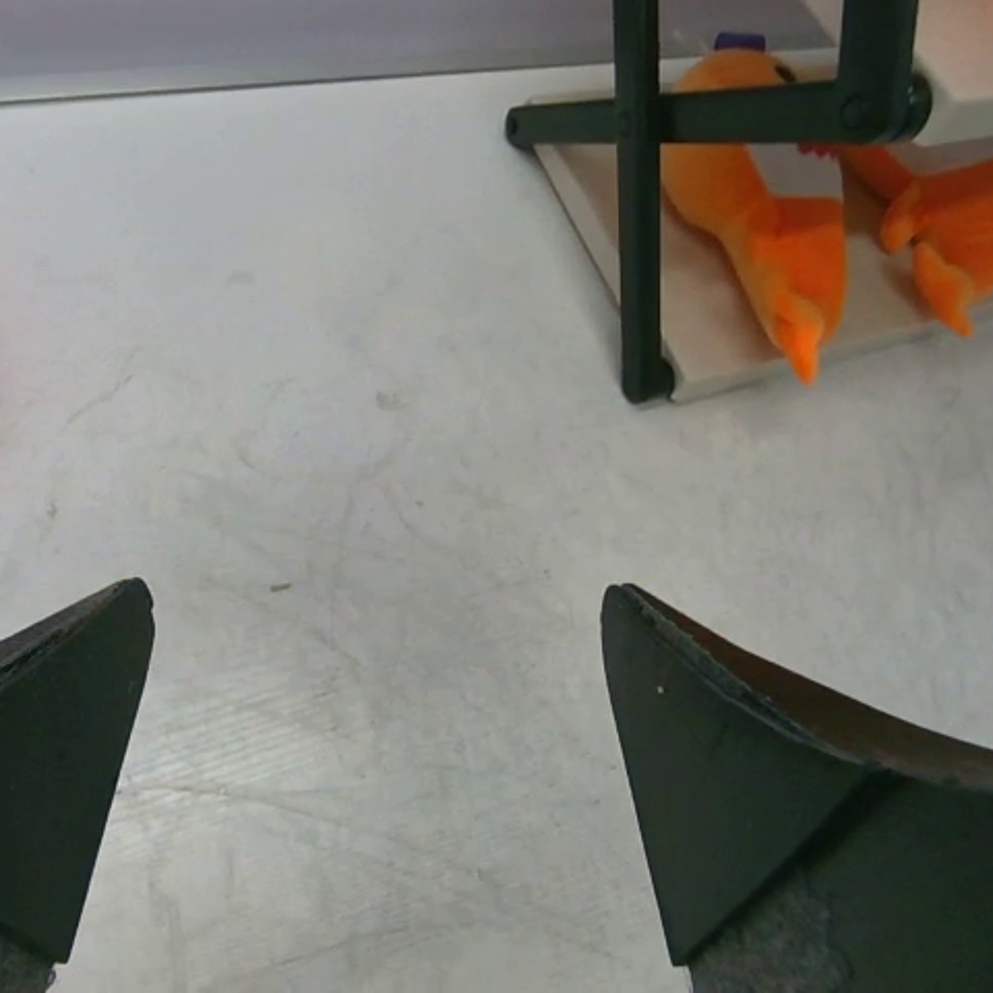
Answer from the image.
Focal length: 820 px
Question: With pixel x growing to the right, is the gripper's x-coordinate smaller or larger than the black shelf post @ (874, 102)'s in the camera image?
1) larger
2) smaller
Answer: 2

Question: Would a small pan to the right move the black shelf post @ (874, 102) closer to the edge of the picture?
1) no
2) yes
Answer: 1

